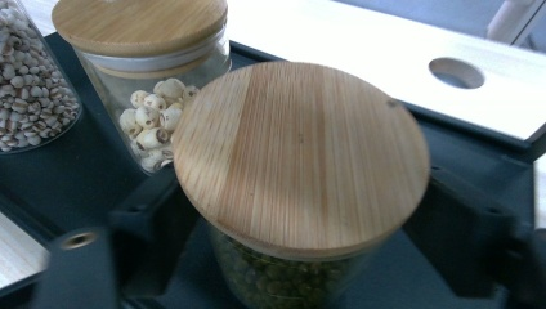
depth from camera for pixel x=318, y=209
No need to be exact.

6 cm

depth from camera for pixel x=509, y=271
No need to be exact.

6 cm

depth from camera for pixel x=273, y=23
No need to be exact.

36 cm

